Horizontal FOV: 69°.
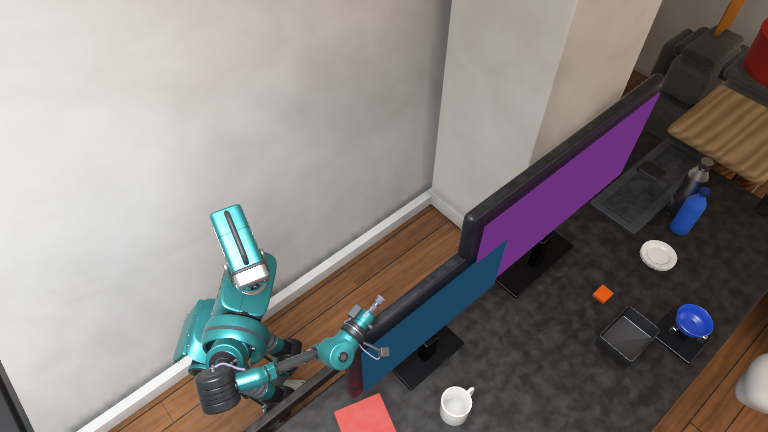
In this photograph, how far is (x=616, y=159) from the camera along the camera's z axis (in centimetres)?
200.9

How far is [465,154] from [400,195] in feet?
1.747

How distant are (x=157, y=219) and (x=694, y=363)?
198.4cm

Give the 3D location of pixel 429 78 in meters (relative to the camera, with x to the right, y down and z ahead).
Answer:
(0.222, -0.670, 2.739)

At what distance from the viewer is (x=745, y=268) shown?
7.148 ft

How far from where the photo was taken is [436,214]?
3.347 metres

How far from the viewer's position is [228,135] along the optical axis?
208.2cm

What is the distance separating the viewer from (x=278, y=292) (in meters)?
3.002

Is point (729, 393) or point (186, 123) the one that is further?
point (729, 393)

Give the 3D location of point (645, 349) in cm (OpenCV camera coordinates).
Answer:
(91.5, 46.7, 196.8)

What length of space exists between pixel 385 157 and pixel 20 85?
172.0cm

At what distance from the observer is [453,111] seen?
2.777 metres

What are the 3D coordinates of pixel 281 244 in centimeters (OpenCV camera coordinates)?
(-50.1, 13.9, 274.7)

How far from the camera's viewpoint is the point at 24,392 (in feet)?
7.145

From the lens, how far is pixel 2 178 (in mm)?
1602

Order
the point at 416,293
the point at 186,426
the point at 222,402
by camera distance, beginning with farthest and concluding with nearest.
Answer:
the point at 186,426, the point at 416,293, the point at 222,402

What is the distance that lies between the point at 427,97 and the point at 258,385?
1.870m

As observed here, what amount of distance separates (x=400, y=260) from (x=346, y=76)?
46.80 inches

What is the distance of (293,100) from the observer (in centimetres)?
220.0

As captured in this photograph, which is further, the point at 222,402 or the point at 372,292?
the point at 372,292

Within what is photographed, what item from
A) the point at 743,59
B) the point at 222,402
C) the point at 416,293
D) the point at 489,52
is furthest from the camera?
the point at 743,59

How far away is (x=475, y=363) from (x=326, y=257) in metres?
1.374

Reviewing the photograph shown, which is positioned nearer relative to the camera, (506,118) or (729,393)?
(506,118)
